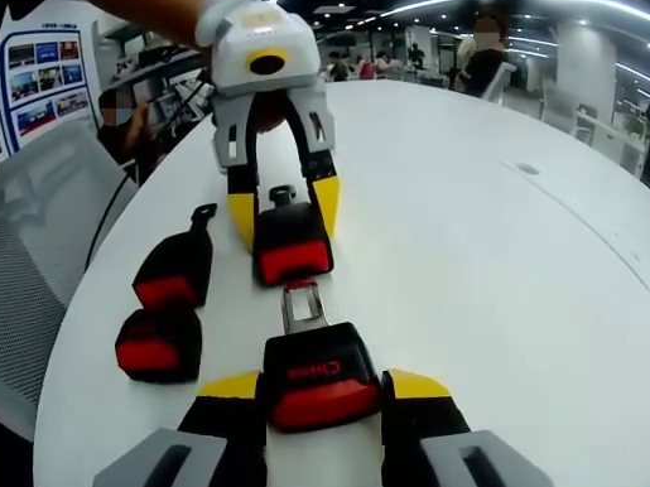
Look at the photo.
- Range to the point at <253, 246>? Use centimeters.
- 19.0 cm
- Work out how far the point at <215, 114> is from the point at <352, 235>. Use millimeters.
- 151 mm
